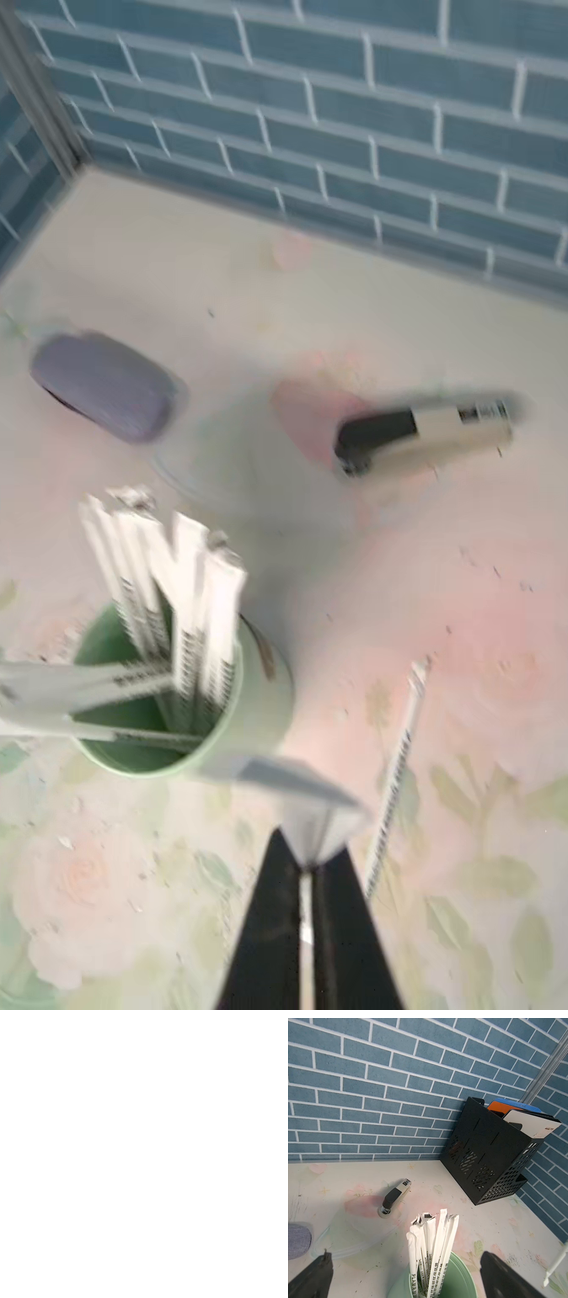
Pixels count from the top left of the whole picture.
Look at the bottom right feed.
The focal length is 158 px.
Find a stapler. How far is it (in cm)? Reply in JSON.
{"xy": [395, 1198], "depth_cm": 42.9}
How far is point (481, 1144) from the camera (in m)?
0.523
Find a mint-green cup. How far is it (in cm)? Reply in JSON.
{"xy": [458, 1282], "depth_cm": 23.9}
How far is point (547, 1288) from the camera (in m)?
0.441
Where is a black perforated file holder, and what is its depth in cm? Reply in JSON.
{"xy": [490, 1152], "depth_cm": 49.9}
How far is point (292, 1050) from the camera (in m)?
0.349
